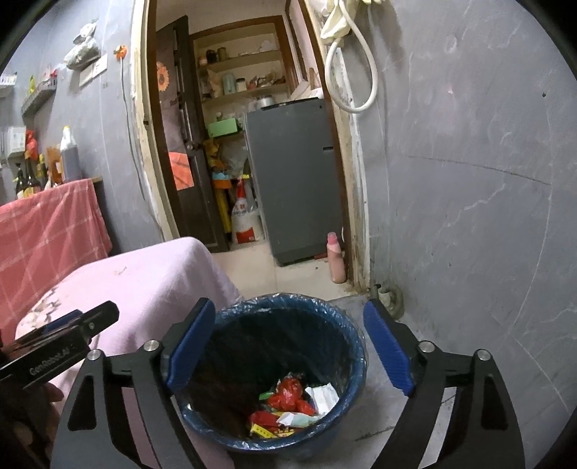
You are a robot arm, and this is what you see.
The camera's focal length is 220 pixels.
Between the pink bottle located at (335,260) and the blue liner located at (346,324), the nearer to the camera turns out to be the blue liner.
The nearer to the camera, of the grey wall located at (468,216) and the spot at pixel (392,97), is the grey wall located at (468,216).
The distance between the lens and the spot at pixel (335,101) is twenty-one inches.
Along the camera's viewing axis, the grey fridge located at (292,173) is forty-two inches out.
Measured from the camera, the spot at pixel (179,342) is three inches away.
